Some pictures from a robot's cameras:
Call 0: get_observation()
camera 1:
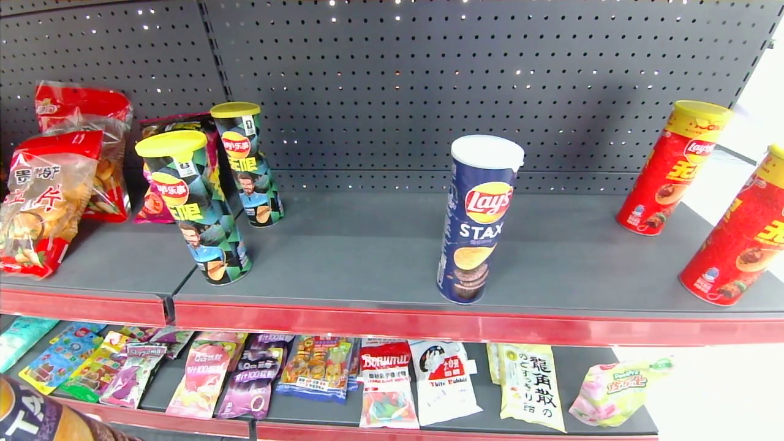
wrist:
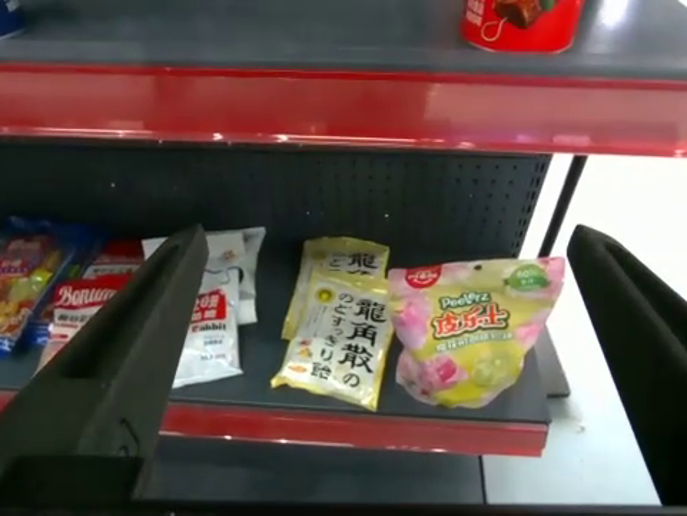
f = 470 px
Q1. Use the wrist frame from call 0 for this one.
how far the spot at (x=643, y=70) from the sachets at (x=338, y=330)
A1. Approx. 454 millimeters

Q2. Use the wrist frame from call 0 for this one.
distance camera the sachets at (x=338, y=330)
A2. Approx. 621 millimeters

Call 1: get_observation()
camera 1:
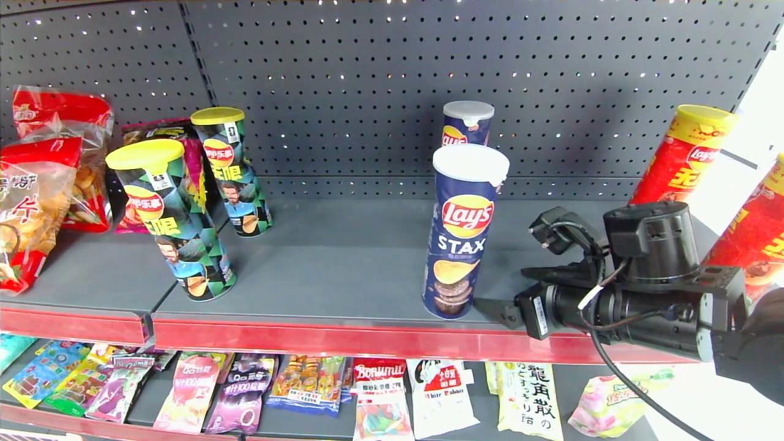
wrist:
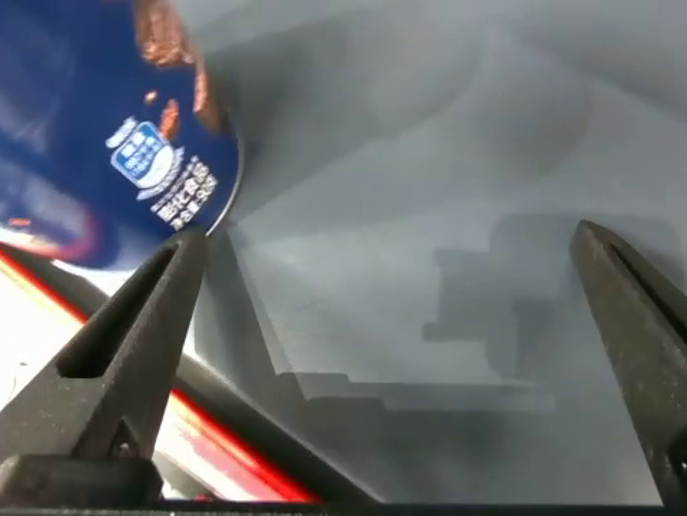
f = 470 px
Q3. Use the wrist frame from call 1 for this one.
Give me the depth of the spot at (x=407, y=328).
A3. Approx. 129 millimeters

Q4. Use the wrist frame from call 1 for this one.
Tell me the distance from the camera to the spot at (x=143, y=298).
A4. Approx. 102 millimeters

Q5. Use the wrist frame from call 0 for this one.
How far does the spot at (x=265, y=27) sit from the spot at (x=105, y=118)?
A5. Approx. 114 millimeters

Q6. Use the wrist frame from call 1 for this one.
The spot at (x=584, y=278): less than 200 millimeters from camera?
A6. Yes

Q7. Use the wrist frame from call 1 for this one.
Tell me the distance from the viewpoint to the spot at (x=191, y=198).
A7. Approx. 120 millimeters

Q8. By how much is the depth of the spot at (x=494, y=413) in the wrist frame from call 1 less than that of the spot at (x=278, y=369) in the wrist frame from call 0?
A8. 485 millimeters

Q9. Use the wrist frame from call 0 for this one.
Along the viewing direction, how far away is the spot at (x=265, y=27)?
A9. Approx. 302 millimeters

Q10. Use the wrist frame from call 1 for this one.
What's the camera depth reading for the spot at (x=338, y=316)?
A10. Approx. 132 millimeters

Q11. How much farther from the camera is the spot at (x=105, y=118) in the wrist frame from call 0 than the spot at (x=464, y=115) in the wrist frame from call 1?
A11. 139 millimeters

